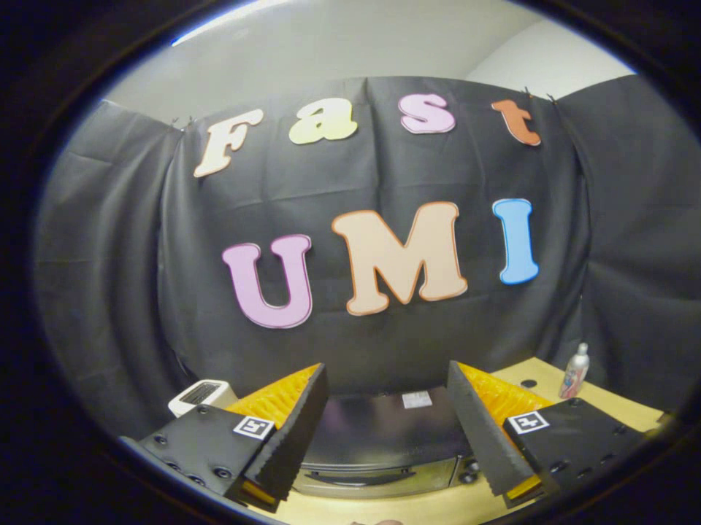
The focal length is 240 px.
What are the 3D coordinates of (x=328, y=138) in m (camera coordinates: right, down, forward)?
(-0.087, -0.451, 0.669)

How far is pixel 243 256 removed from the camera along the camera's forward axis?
66.0 cm

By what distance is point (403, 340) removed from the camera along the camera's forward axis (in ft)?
2.07

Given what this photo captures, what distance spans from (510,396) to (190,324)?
0.89 metres

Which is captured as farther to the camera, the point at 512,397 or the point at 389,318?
the point at 389,318

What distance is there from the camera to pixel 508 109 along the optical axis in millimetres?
628

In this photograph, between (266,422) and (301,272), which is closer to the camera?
(266,422)

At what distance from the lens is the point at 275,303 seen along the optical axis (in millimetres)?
653

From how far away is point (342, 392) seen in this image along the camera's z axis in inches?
25.14

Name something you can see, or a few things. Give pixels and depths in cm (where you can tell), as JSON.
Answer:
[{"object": "toaster oven", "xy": [384, 445]}, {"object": "black cloth", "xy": [384, 183], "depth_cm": 63.9}, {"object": "table", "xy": [618, 408]}]

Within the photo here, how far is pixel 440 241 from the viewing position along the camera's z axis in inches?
24.61

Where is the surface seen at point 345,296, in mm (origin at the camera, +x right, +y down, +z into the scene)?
(-14, 104, 638)

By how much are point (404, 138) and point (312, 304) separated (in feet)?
2.07

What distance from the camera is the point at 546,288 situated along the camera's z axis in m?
0.61

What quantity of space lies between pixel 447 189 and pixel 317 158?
0.40m

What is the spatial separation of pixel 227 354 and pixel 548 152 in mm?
1472

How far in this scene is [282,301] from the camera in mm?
651

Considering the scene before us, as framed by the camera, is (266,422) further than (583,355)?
No
